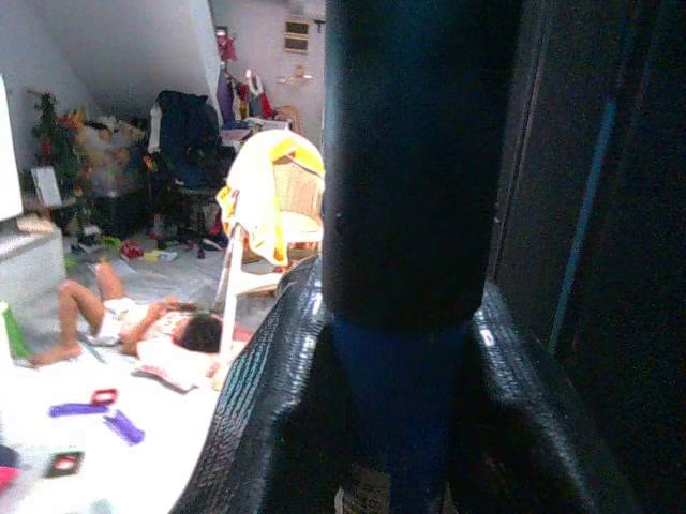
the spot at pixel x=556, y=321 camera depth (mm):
524
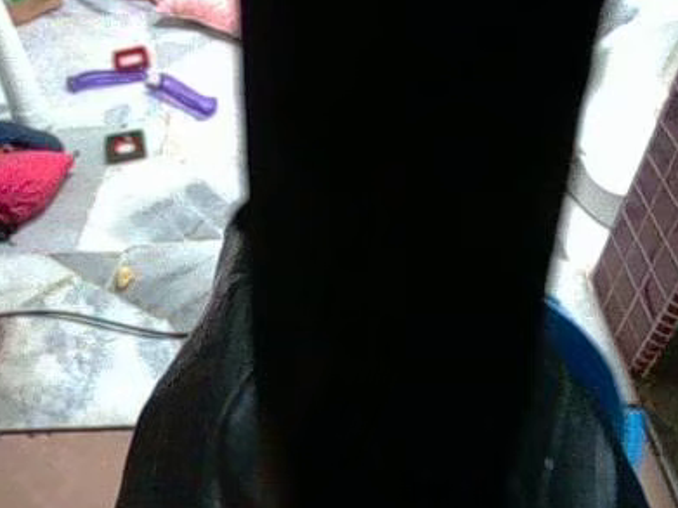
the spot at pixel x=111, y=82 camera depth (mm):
1362
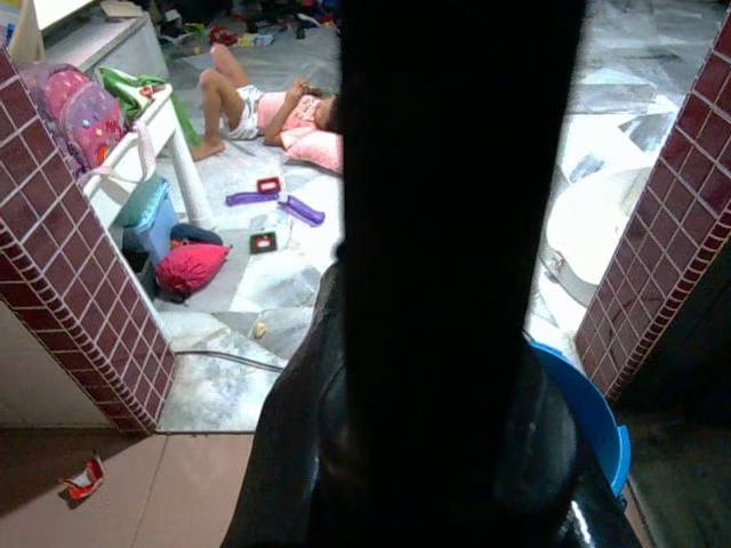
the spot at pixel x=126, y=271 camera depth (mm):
801
